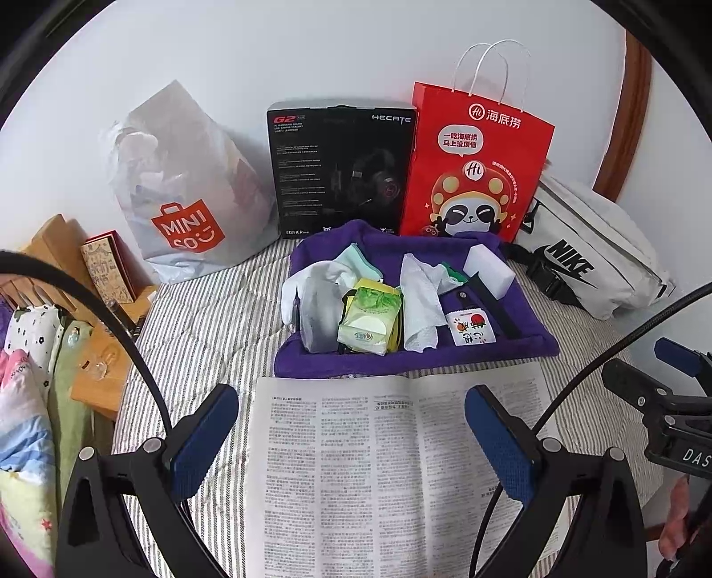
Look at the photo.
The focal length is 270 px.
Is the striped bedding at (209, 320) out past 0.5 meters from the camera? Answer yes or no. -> No
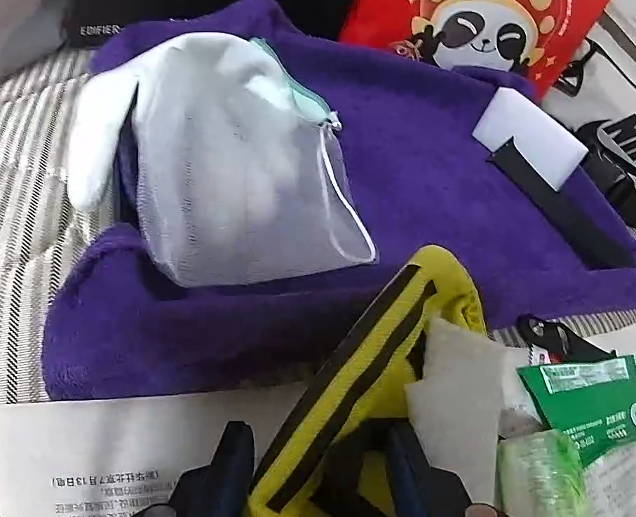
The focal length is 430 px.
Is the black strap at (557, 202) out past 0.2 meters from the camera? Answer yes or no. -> Yes
